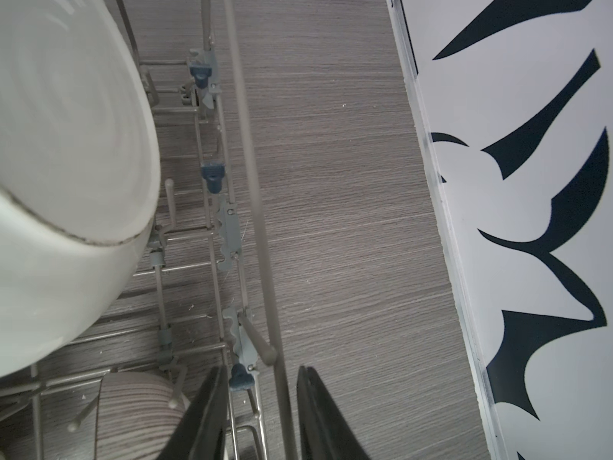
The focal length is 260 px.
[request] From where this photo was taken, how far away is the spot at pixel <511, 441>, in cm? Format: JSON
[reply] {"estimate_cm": 37.4}
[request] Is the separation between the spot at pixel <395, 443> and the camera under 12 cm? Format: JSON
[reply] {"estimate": false}
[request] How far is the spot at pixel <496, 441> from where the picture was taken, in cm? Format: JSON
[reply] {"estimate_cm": 38.2}
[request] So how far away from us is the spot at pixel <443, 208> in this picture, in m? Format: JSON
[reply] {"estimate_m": 0.421}
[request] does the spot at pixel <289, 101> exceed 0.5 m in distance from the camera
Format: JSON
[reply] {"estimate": false}
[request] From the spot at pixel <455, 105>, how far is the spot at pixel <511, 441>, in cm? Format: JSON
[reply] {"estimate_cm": 41.5}
